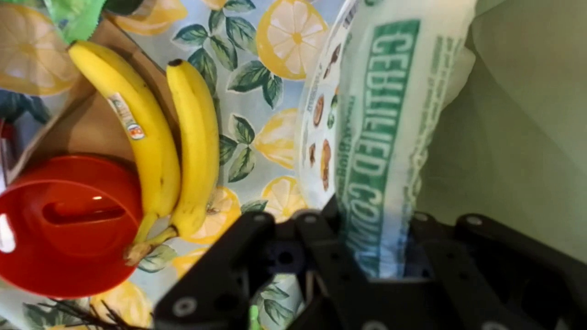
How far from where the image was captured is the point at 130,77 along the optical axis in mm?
286

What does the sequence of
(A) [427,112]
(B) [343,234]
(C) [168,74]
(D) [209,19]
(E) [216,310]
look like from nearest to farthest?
(E) [216,310] → (A) [427,112] → (B) [343,234] → (C) [168,74] → (D) [209,19]

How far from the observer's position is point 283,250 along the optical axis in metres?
0.12

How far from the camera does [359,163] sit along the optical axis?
121 mm

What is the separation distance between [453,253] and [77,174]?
0.928 ft

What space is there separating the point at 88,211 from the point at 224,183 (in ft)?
0.45

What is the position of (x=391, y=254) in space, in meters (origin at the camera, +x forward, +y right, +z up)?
(0.126, 0.036, -0.033)

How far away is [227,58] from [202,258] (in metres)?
0.26

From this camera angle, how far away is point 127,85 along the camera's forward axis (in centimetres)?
28.4

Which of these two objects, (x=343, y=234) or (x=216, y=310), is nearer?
(x=216, y=310)

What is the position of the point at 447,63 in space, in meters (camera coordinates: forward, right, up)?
(0.103, 0.047, 0.031)

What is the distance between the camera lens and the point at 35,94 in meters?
0.29

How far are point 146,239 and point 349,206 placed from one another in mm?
220

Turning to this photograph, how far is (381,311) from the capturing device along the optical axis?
75mm

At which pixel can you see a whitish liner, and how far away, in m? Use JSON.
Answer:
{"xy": [380, 137], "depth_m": 0.115}

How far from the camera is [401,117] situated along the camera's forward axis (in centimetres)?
11.1

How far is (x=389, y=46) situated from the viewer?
0.11m

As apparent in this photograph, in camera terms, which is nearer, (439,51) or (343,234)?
(439,51)
